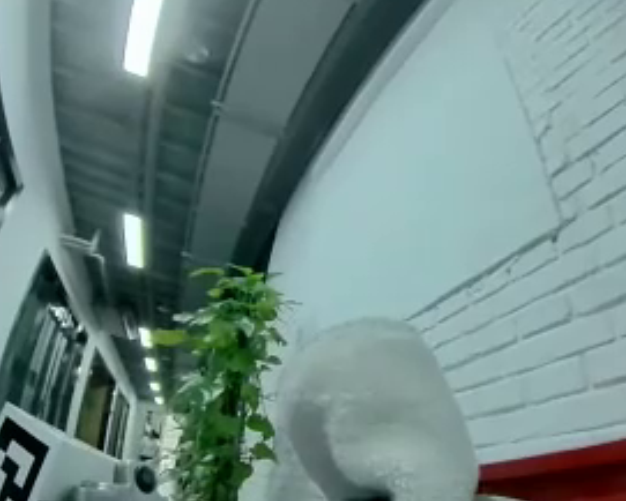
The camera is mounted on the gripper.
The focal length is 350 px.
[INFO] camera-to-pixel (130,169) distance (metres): 3.52
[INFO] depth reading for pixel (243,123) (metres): 2.86
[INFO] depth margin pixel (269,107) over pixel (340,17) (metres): 0.59
